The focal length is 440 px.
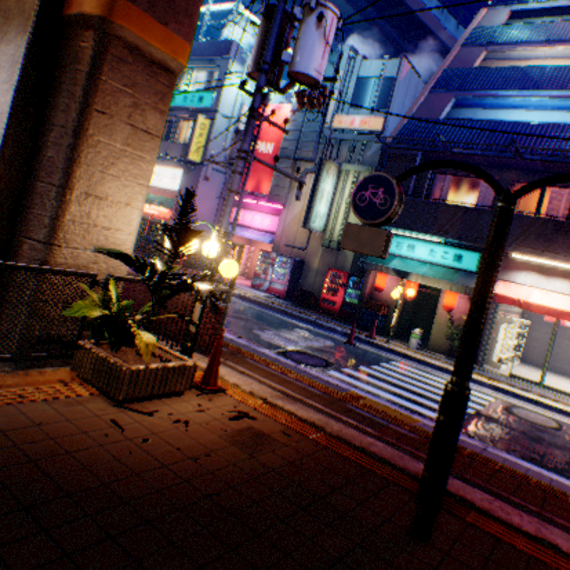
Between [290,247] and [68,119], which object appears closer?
[68,119]

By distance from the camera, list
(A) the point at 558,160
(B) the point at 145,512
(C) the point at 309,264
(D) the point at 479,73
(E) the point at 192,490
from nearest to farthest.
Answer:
(B) the point at 145,512
(E) the point at 192,490
(A) the point at 558,160
(D) the point at 479,73
(C) the point at 309,264

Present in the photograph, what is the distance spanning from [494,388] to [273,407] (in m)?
9.33

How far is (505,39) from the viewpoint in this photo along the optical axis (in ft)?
60.2

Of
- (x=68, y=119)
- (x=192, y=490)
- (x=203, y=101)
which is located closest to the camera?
(x=192, y=490)

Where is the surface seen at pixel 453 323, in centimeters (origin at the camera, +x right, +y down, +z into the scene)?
(650, 147, 1626)

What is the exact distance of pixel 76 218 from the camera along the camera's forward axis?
21.8 feet

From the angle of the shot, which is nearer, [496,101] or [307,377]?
[307,377]

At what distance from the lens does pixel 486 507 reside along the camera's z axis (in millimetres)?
4571

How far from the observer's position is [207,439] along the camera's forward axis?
4.98m

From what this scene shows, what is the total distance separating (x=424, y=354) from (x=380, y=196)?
39.7 feet

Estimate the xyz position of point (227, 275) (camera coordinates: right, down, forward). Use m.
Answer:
(-0.81, -0.15, 6.69)

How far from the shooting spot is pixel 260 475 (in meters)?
4.45

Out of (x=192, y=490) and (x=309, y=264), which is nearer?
(x=192, y=490)

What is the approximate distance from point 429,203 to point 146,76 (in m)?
11.3

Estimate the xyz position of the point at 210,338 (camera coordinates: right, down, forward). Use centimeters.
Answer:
(-127, 94, 818)

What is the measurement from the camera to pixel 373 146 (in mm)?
20402

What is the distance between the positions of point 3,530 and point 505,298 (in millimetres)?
14071

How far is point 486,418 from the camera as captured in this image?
963 cm

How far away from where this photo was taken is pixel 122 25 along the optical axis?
626 cm

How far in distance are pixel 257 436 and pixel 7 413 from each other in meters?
2.46

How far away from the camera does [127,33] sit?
6.38 metres

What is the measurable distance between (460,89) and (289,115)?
9433 mm
